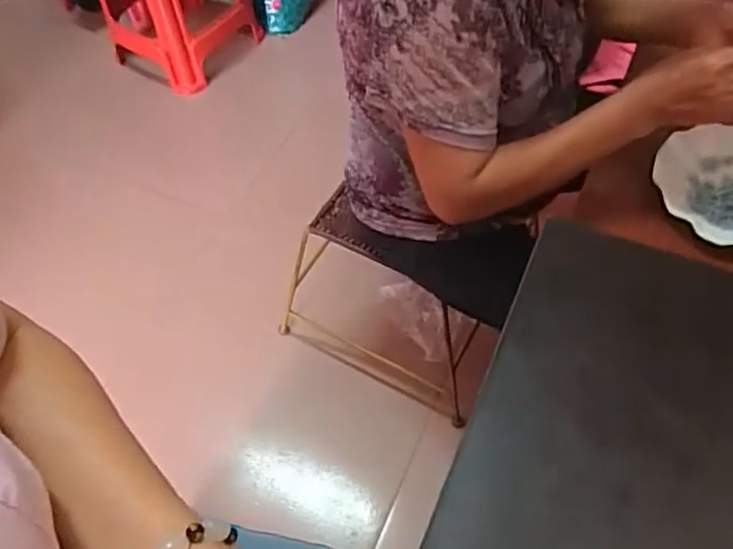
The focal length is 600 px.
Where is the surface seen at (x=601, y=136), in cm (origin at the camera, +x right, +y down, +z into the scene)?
(23.2, -13.7, 60.6)

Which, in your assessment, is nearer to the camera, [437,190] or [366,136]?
[437,190]

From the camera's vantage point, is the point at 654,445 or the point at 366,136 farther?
the point at 366,136

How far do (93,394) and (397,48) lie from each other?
1.363ft

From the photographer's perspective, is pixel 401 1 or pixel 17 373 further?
pixel 401 1

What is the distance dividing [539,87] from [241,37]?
1230mm

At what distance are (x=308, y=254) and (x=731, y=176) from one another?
670 millimetres

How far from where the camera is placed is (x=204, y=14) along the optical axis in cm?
170.3

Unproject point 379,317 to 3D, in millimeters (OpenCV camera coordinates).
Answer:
(25, 86, 1206)

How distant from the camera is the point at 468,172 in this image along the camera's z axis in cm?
62.1

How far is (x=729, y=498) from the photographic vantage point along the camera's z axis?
1.049ft

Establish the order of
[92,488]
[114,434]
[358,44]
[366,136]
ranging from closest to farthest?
1. [92,488]
2. [114,434]
3. [358,44]
4. [366,136]

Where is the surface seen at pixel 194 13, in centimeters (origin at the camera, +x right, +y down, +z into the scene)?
(-49.1, -74.4, 169.8)

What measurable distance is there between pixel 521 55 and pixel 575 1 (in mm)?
133

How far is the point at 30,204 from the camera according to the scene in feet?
6.283

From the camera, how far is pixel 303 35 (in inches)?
63.40

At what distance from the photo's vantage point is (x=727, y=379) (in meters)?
0.358

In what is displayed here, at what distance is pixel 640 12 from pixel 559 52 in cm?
17.0

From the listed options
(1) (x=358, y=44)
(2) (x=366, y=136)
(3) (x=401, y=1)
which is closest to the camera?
(3) (x=401, y=1)

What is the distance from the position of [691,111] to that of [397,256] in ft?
1.322

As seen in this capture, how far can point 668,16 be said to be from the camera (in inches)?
29.08

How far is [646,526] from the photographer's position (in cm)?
31.4

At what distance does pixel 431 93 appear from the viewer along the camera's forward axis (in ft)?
1.924
